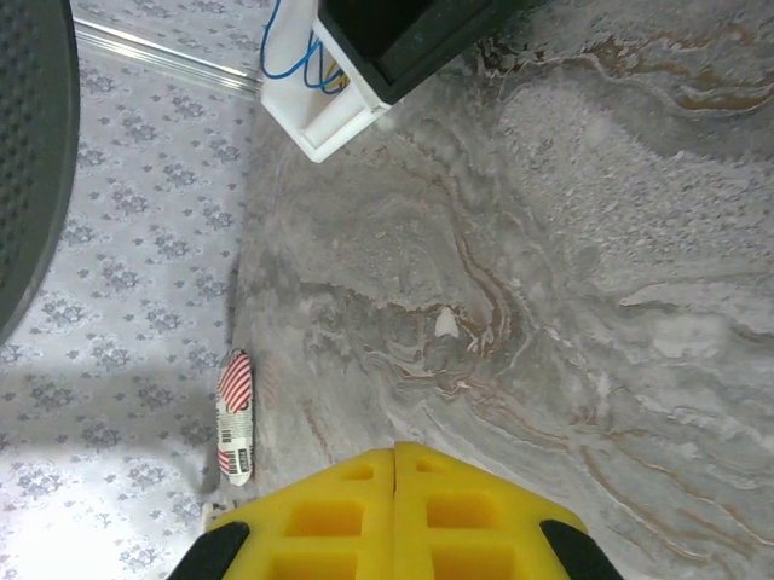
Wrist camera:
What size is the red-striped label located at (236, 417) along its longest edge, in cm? 16.1 cm
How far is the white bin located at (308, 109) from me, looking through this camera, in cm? 39.5 cm
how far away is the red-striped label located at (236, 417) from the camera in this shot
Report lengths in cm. 56.6 cm
